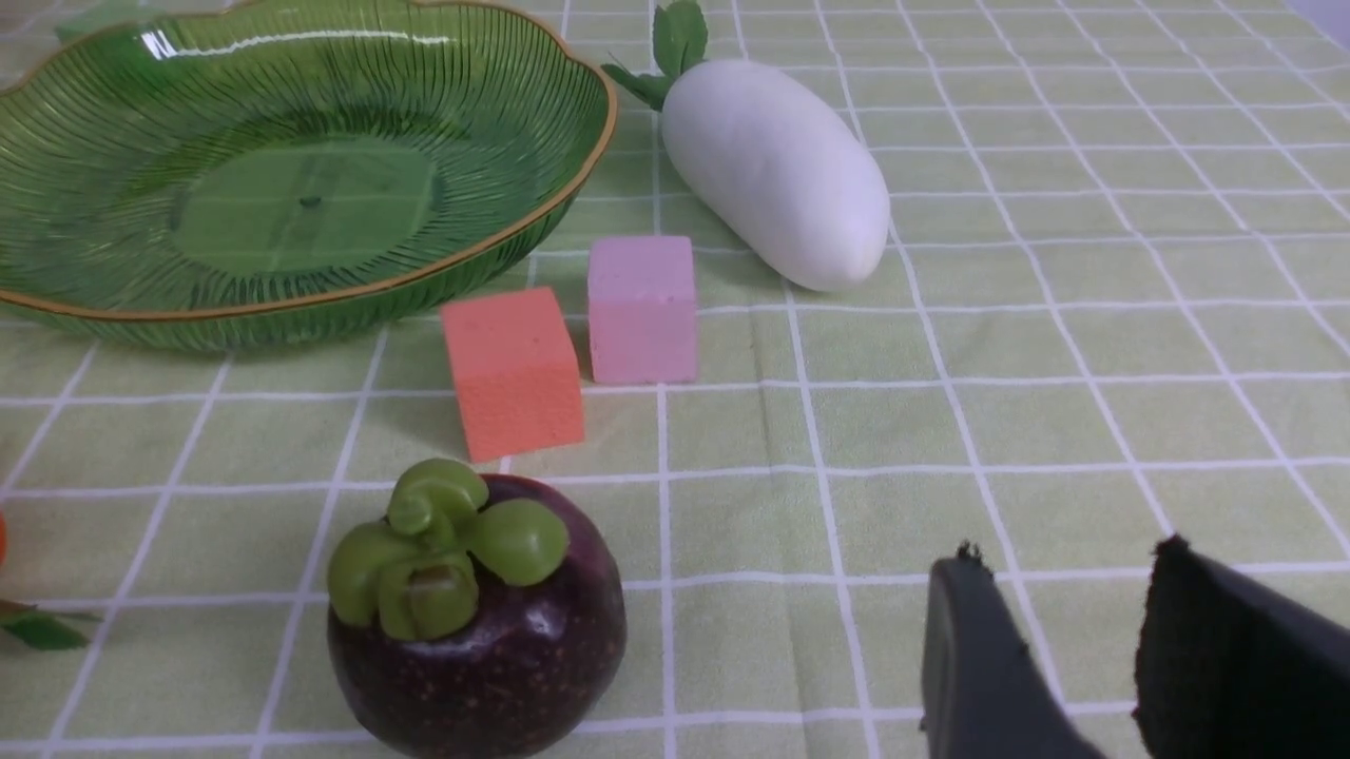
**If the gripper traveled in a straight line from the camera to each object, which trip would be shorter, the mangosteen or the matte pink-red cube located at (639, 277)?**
The mangosteen

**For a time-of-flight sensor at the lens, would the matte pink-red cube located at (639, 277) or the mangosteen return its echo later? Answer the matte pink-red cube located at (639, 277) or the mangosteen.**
The matte pink-red cube

